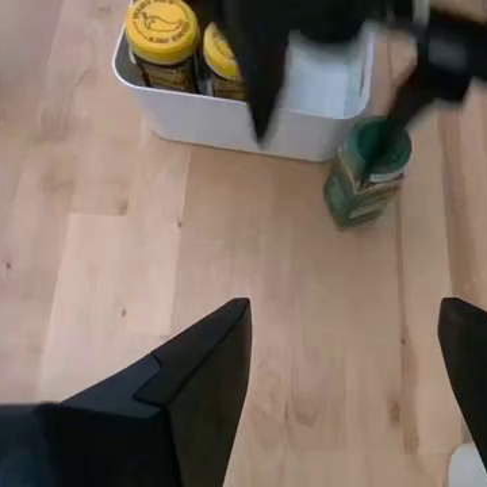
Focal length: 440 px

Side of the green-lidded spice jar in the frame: right.
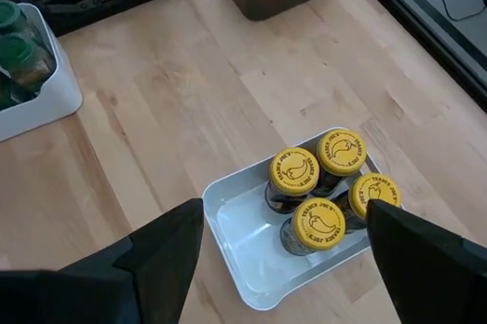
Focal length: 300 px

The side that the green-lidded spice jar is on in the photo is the left.
